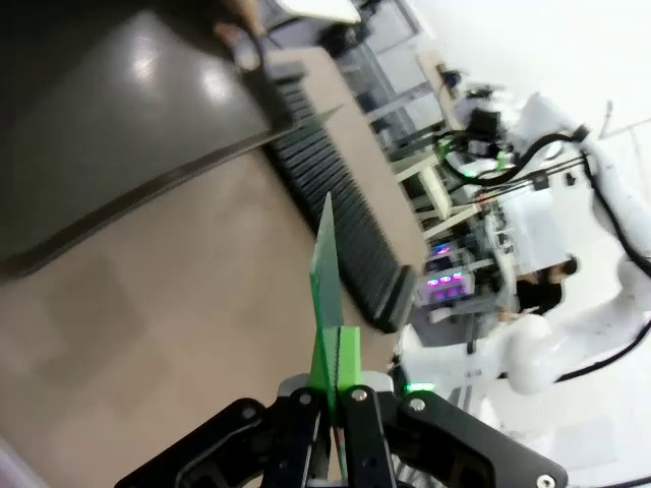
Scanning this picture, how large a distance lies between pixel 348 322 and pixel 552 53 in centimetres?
378.0

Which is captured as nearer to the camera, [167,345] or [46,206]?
[46,206]

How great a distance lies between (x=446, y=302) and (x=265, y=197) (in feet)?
9.86

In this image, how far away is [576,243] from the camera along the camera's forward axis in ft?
11.84

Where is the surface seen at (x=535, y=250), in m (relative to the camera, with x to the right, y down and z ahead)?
(1.449, 0.007, 2.261)

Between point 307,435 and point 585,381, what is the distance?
3305mm

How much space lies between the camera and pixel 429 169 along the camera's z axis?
79.96 inches

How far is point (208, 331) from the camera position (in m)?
0.37

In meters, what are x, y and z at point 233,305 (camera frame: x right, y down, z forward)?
(-0.104, 0.064, 0.408)

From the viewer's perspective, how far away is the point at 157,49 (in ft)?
1.22

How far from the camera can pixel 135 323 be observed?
30.7cm

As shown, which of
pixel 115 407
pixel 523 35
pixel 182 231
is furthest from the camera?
pixel 523 35

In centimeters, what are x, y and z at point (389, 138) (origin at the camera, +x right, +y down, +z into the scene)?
(54.2, -94.1, 300.6)

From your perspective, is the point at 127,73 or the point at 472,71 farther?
the point at 472,71

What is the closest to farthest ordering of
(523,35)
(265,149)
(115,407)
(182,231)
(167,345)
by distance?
1. (115,407)
2. (167,345)
3. (182,231)
4. (265,149)
5. (523,35)

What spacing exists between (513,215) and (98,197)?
2622 millimetres

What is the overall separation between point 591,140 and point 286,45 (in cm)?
221.6

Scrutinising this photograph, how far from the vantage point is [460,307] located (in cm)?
320.3

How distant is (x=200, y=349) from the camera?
356 millimetres

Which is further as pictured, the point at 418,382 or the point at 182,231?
the point at 418,382

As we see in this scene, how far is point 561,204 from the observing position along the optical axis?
11.147 feet

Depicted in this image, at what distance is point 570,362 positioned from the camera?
2.178 ft

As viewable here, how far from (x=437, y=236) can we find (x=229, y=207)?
2.59 m
